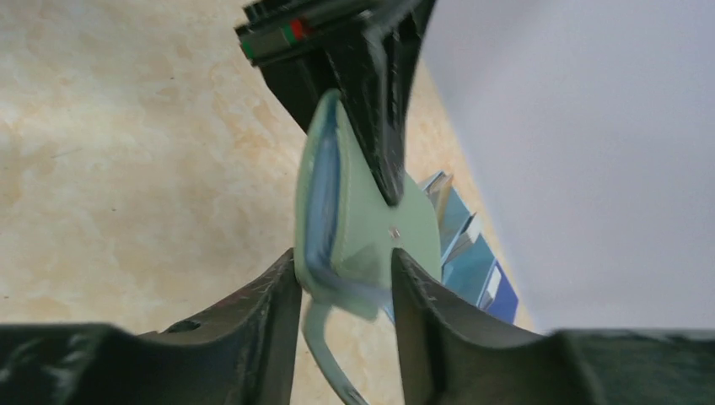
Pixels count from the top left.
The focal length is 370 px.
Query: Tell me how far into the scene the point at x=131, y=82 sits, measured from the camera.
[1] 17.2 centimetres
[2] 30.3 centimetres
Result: 2
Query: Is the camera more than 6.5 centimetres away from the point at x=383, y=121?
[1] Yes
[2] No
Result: 1
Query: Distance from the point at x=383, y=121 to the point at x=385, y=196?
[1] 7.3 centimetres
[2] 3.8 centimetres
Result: 2
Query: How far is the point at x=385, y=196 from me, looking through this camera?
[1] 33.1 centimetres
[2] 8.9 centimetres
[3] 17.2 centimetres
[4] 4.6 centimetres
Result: 3
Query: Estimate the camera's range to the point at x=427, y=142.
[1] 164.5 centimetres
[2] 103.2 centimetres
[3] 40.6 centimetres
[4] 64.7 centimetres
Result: 4
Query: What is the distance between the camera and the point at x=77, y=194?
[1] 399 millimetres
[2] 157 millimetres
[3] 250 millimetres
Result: 3
